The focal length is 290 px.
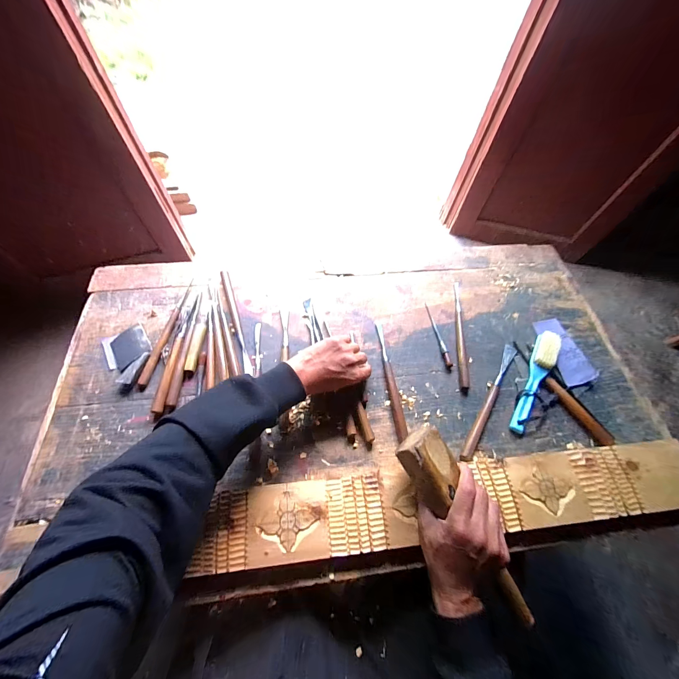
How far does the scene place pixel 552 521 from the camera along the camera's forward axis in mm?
432

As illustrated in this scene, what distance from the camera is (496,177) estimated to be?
1.156 m

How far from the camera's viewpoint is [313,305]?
62.1cm

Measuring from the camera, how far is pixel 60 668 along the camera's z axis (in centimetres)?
18.2

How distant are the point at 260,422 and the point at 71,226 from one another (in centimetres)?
118.1

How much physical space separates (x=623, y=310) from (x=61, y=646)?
188.1cm

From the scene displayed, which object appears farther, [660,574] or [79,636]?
[660,574]

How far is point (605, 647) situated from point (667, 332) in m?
1.218

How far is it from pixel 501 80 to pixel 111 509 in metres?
1.460

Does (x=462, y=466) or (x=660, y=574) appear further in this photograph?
(x=660, y=574)

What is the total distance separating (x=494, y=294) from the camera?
669mm

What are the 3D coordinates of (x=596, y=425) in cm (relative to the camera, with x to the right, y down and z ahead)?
(45.7, 15.3, 51.5)

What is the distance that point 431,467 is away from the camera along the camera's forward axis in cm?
38.7

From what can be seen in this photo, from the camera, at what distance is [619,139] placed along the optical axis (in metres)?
1.072

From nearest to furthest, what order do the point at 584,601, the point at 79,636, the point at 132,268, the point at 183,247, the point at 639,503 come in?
1. the point at 79,636
2. the point at 639,503
3. the point at 132,268
4. the point at 584,601
5. the point at 183,247

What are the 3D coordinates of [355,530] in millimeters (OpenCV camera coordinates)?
(23, 275, 415)

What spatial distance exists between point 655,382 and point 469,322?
110.3 cm

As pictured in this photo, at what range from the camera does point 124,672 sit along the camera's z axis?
0.235 metres

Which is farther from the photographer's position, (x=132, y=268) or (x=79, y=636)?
(x=132, y=268)

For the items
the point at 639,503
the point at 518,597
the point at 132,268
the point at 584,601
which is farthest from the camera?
the point at 584,601

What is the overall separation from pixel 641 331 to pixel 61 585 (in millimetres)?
1798

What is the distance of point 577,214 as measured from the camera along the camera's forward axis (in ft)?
4.107

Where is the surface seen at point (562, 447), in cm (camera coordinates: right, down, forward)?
(39.9, 19.3, 51.8)
